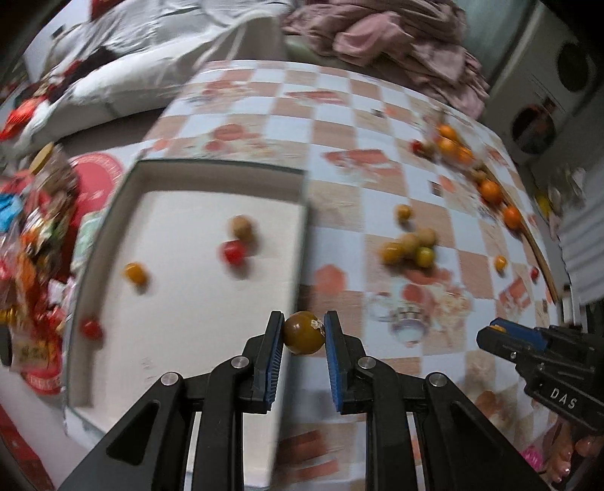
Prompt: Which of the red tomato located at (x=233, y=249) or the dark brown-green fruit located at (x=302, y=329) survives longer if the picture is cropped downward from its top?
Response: The dark brown-green fruit

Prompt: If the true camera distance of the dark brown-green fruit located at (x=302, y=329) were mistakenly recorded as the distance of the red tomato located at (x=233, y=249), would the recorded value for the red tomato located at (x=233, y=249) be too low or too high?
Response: Too low

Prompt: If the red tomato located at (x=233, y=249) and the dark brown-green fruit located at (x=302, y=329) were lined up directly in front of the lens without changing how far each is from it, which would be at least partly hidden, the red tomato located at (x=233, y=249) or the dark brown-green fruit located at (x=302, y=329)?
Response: The red tomato

